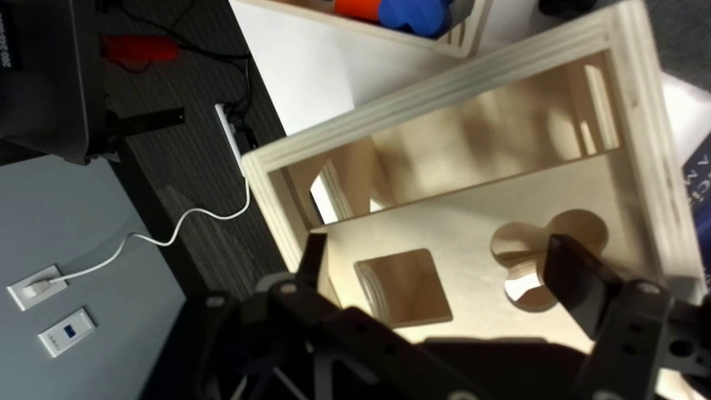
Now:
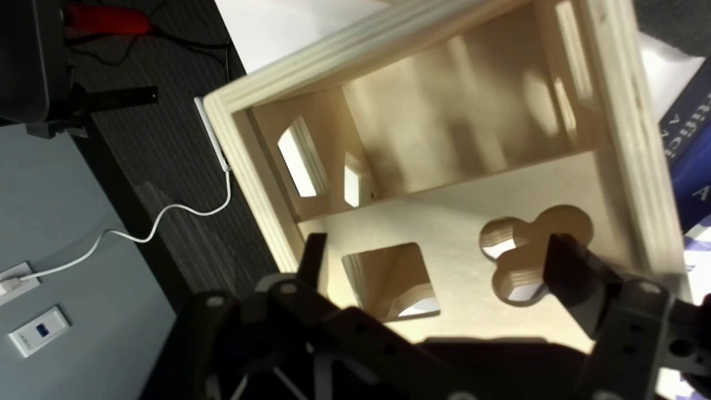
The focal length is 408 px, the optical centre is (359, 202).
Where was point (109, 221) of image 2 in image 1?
[132, 225]
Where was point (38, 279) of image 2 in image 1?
[65, 281]
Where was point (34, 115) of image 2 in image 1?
[73, 150]
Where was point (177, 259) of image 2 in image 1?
[197, 261]
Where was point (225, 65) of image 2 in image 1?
[245, 73]
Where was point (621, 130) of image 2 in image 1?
[651, 205]
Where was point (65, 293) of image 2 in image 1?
[91, 295]
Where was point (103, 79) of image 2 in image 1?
[127, 86]
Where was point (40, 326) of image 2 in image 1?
[67, 328]
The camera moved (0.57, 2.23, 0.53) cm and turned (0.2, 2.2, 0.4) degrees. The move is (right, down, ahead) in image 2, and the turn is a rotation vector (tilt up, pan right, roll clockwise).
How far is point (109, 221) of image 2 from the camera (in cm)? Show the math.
Match in image 1: (132, 225)
Lens distortion: small
Corrected for the turn = (132, 225) rotated by (-0.2, -2.2, -0.4) degrees = (111, 229)
Parallax in y = 229 − 221 = 8 px, too small to triangulate
Estimated depth ≈ 123.3 cm
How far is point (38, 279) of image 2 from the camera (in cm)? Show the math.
Match in image 1: (65, 281)
Lens distortion: small
Corrected for the turn = (65, 281) rotated by (-0.2, -2.2, -0.4) degrees = (41, 287)
Parallax in y = 287 − 279 = 8 px, too small to triangulate
Estimated depth ≈ 102.8 cm
